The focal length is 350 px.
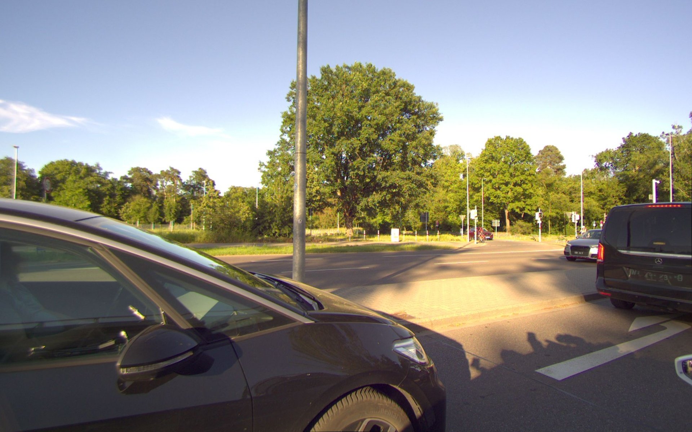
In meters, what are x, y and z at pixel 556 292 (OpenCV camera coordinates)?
(4.08, 1.39, 6.96)

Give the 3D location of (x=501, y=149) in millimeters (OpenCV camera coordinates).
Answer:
(32747, -14285, 75815)

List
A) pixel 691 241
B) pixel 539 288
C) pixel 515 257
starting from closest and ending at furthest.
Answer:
pixel 691 241 → pixel 539 288 → pixel 515 257

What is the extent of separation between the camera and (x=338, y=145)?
36.3 metres

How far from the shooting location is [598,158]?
7861 cm

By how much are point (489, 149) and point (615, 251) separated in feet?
254

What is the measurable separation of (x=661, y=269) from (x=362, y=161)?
1265 inches

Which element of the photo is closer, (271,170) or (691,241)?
(691,241)

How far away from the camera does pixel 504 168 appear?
75243mm

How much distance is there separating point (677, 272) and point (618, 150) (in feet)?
306

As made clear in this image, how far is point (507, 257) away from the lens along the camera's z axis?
15036mm

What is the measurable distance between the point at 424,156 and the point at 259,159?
1994cm

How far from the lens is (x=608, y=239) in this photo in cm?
594

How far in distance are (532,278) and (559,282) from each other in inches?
23.1

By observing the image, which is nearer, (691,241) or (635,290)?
(691,241)

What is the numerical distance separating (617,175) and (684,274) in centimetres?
8884

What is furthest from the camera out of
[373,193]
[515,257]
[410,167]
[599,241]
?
[373,193]

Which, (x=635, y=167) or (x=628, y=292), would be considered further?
(x=635, y=167)

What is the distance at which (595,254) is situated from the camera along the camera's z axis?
6.14m

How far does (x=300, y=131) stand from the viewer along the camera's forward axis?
212 inches

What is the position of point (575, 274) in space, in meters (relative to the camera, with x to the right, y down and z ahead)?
(5.91, 1.41, 9.23)

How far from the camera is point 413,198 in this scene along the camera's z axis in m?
39.5

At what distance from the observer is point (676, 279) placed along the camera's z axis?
5.25 m
